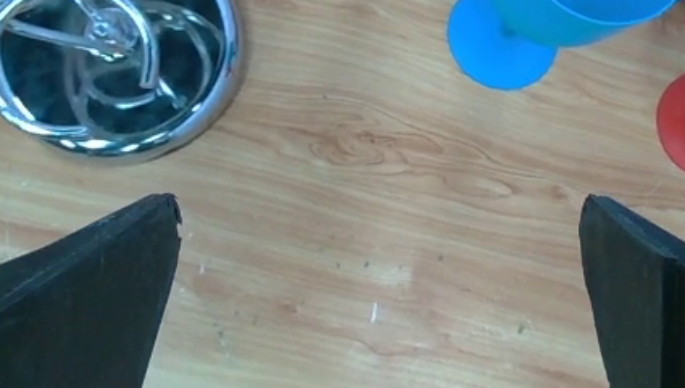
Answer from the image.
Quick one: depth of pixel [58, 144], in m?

0.406

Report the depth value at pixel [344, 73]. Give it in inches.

17.2

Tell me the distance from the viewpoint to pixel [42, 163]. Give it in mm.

424

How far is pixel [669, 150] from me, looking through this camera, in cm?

44.1

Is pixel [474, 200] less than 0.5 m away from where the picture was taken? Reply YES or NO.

YES

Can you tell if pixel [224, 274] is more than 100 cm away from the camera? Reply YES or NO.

NO

